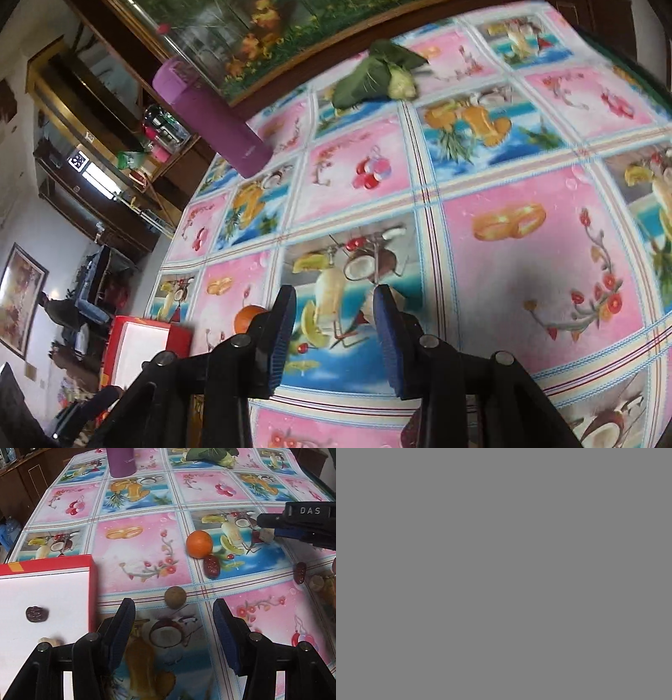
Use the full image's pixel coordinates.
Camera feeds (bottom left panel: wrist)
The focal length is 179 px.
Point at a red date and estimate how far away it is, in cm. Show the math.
Location: (211, 566)
Endpoints: (211, 554), (211, 579)
Apparent span = 579 − 554 = 25 px
Real span ≈ 2.8 cm
Distance from the camera = focal length × real span / apparent span = 179 × 2.8 / 25 = 20.0 cm
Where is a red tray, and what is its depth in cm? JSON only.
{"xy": [31, 564], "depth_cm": 17.4}
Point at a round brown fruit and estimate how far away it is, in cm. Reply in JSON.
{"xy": [174, 597], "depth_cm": 16.9}
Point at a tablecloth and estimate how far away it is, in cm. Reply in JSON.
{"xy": [143, 545], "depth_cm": 23.6}
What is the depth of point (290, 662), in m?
0.06
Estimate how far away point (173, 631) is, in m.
0.17
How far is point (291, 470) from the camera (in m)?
0.45
